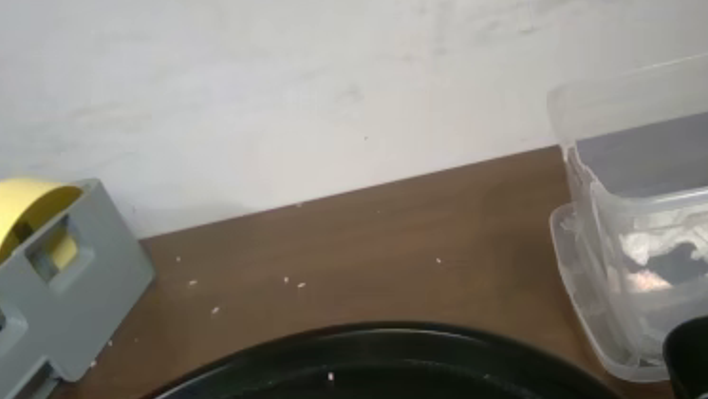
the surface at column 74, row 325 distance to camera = 18.7 in.
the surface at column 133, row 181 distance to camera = 26.0 in.
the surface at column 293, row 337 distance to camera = 16.0 in.
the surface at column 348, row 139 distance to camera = 24.5 in.
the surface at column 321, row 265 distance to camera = 20.5 in.
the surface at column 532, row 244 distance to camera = 18.0 in.
